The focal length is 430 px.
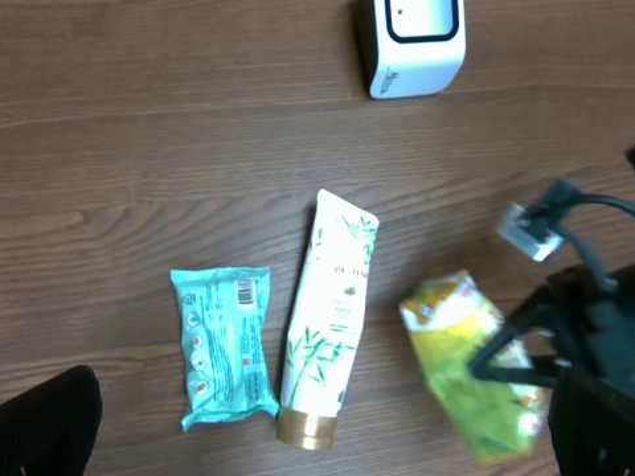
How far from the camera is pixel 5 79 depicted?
0.39 metres

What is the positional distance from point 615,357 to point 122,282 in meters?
0.37

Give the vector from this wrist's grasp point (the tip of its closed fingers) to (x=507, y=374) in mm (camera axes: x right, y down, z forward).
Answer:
(134, 62, 204)

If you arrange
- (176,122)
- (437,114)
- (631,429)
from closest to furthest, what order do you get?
(631,429), (176,122), (437,114)

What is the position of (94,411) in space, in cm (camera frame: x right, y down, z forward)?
(-5.0, 3.9, 9.5)

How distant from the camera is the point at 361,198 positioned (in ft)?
1.40

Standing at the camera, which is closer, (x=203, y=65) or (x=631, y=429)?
(x=631, y=429)

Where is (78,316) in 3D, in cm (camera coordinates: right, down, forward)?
(-20.4, 6.7, 36.4)

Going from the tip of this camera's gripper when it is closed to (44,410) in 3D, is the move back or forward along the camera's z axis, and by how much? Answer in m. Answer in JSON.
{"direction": "back", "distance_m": 0.017}

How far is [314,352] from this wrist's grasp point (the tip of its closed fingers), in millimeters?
268

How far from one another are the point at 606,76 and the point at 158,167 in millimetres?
521

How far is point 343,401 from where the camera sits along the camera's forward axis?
387 mm

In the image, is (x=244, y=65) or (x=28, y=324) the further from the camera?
(x=244, y=65)

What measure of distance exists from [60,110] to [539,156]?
1.603ft

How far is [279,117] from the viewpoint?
429mm

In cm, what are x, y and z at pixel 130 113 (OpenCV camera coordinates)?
(-17.7, -11.8, 40.5)

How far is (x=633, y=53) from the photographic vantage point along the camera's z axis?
521 mm

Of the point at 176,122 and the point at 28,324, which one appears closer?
the point at 28,324

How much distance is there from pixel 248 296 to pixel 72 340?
0.15 metres

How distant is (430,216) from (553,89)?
0.22 m

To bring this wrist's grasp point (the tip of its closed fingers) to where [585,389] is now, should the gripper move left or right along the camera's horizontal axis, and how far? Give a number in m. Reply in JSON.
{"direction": "right", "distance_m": 0.051}

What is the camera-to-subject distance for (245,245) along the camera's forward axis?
15.72 inches

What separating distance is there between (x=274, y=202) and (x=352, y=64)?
17.5cm

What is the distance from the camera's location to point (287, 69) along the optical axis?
1.445ft

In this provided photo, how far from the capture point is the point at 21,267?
14.34 inches

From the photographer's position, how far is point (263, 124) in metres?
0.42

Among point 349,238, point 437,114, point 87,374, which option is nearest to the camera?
point 87,374
